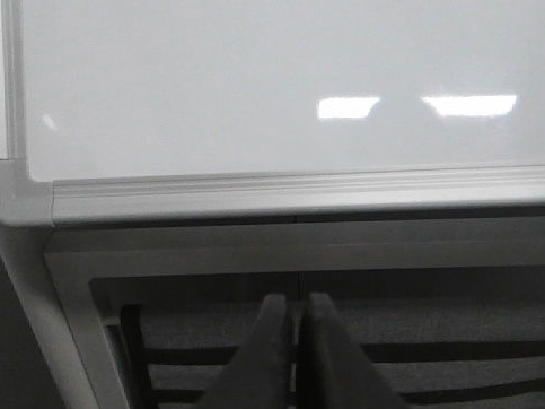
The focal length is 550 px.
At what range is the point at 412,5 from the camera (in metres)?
0.243

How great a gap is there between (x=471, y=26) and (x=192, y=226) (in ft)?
0.534

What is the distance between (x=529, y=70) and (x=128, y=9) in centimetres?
18.2

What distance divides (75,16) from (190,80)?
5.8cm

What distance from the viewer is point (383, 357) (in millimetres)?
359

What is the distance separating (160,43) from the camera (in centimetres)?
25.2

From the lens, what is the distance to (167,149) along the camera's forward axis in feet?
0.846

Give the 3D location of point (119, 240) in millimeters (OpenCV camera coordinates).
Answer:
(-80, 18, 298)

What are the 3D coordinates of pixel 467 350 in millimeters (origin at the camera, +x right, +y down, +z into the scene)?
(123, 92, 352)

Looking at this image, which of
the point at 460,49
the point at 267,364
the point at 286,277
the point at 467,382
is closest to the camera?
the point at 267,364

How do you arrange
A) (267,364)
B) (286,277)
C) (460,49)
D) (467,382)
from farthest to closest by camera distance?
(467,382), (286,277), (460,49), (267,364)

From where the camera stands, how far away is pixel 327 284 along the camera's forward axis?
327 millimetres

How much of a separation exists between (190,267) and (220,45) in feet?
0.402

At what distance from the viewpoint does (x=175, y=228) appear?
287 mm

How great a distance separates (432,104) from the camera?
24.8 cm

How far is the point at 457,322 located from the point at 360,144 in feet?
0.498

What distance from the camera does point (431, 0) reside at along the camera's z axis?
0.795ft

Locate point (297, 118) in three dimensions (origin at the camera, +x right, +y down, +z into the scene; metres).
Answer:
(0.011, -0.040, 0.252)

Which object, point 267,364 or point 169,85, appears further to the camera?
point 169,85

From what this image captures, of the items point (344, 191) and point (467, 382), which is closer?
point (344, 191)

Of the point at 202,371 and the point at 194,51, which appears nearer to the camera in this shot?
the point at 194,51

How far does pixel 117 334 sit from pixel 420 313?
7.30 inches

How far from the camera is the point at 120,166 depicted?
0.260 meters
